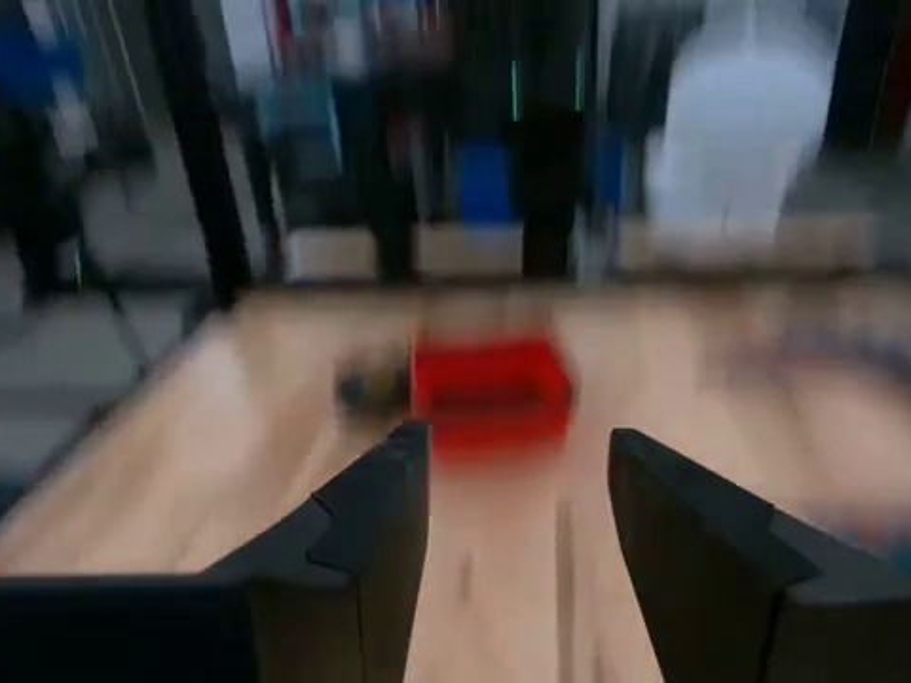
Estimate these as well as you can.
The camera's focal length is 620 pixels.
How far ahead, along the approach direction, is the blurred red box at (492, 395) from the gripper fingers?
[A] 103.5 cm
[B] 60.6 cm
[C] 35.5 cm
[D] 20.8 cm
[C] 35.5 cm
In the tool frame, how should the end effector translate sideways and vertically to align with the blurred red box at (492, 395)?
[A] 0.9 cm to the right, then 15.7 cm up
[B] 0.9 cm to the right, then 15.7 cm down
[B] 0.9 cm to the right, then 15.7 cm down
